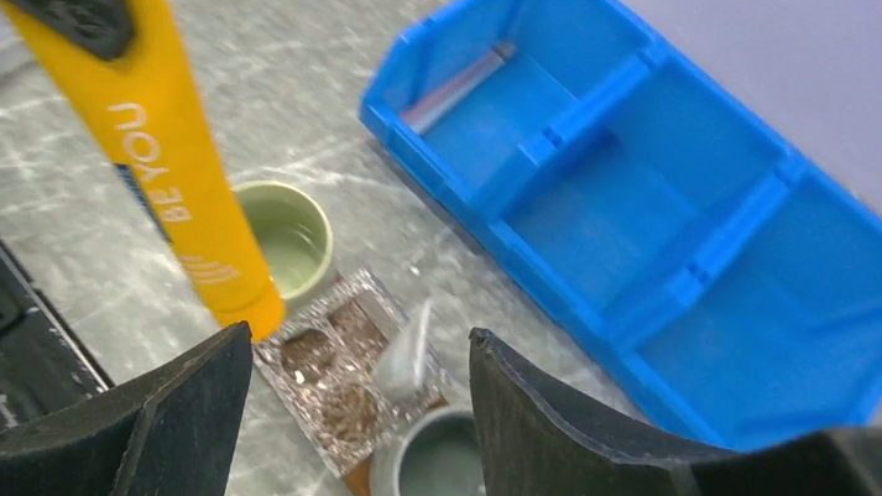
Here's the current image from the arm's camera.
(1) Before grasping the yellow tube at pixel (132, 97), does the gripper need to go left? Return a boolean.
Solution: true
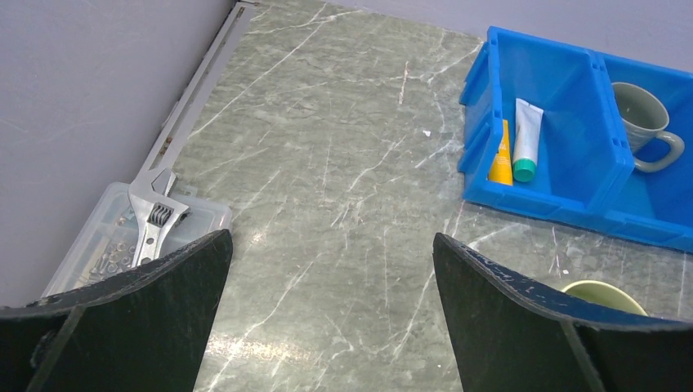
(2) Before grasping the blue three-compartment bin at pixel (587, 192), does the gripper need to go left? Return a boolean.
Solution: false
